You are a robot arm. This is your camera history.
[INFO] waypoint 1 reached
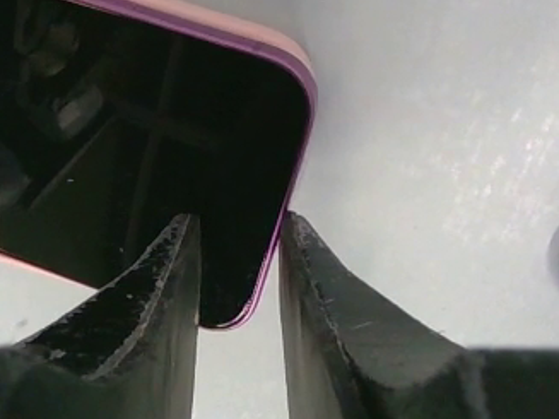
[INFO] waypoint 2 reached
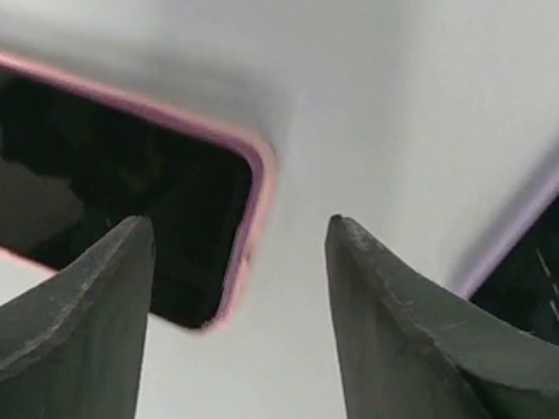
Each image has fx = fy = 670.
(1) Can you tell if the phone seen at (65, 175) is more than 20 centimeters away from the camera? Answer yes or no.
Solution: Yes
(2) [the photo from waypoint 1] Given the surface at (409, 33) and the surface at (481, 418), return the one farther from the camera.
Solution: surface at (409, 33)
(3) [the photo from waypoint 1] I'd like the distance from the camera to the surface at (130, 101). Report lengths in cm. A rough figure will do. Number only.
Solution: 15
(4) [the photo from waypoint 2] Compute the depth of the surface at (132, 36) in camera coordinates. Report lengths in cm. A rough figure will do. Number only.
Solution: 24
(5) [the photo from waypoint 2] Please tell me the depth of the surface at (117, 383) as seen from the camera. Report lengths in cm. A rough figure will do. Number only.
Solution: 11
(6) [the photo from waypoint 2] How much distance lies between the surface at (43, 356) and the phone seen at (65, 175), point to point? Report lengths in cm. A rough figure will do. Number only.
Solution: 18
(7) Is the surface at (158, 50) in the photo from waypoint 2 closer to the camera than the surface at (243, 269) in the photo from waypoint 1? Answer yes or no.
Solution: No
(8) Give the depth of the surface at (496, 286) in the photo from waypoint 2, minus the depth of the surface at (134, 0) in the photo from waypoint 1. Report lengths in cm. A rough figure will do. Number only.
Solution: 7
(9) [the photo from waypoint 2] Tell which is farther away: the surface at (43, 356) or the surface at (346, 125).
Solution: surface at (346, 125)
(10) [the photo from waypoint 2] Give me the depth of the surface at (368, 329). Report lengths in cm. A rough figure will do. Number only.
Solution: 11
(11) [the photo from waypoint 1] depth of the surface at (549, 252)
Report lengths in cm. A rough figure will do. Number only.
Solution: 17
